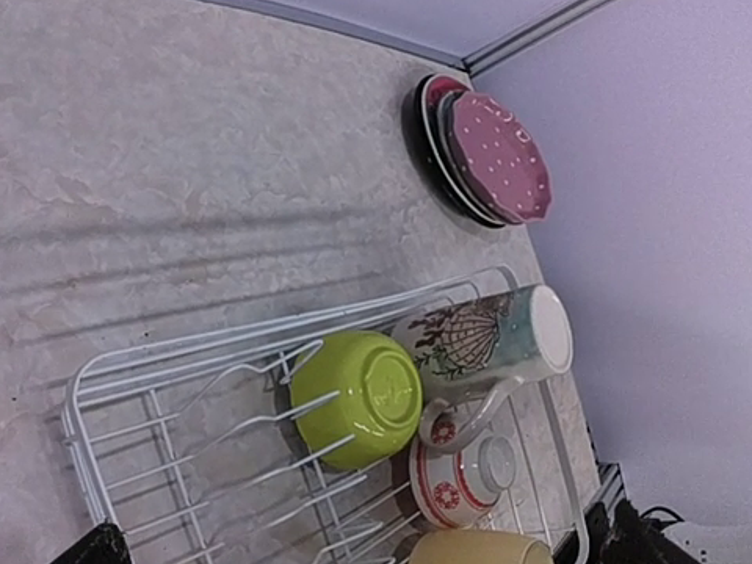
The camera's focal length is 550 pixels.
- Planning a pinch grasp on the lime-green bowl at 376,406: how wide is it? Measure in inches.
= 4.0
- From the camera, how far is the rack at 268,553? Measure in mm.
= 367
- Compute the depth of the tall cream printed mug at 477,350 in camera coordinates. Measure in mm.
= 427
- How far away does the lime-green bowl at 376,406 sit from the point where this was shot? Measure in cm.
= 38.6
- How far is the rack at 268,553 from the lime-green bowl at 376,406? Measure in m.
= 0.136
